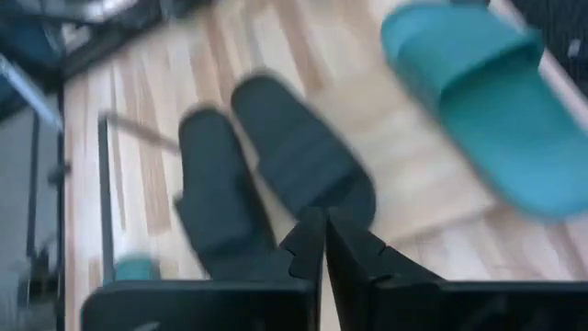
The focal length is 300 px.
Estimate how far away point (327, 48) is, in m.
0.439
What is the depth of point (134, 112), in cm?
54.8
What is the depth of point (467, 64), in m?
0.250
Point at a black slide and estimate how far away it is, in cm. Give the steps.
Pixel: (310, 170)
Opposite edges: (267, 183), (332, 132)
Size in the image = √((332 − 267)² + (183 − 132)²) = 83 px
Physical size ≈ 8.3 cm
Distance from the camera = focal length × physical size / size in the image = 300 × 8.3 / 83 = 30.0 cm
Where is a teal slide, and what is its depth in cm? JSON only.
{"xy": [462, 59], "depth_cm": 25.3}
